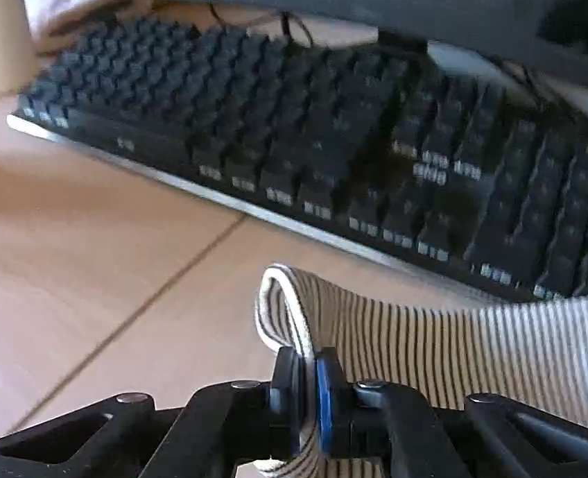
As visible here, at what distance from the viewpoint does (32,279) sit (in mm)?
262

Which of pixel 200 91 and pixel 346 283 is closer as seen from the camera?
pixel 346 283

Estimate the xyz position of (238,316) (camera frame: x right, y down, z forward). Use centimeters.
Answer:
(-2.6, 3.7, 24.4)

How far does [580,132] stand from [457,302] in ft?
0.467

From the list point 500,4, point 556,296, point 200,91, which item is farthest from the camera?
point 200,91

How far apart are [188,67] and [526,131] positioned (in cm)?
23.3

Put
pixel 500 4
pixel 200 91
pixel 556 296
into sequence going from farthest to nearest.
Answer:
1. pixel 200 91
2. pixel 500 4
3. pixel 556 296

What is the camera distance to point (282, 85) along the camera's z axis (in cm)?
32.8

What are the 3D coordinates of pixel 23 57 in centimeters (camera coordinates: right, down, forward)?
(-26.4, -17.4, 43.1)

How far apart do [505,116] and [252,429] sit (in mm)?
268

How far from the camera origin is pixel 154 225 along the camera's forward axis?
29.3 centimetres

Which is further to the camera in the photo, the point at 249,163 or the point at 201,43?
the point at 201,43

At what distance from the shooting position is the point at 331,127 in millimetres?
305

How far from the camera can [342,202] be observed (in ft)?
0.916

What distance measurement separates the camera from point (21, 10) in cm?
41.5

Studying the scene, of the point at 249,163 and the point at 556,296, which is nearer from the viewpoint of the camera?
the point at 556,296

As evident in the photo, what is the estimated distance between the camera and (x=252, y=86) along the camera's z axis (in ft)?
1.085

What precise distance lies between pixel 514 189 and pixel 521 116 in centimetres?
6.2

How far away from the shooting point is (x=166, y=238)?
0.935ft

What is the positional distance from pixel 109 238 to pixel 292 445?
0.703ft

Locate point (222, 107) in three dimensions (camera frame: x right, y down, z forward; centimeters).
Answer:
(-4.7, -8.5, 32.6)

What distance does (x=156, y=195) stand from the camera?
0.314 meters

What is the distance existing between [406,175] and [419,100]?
58 millimetres
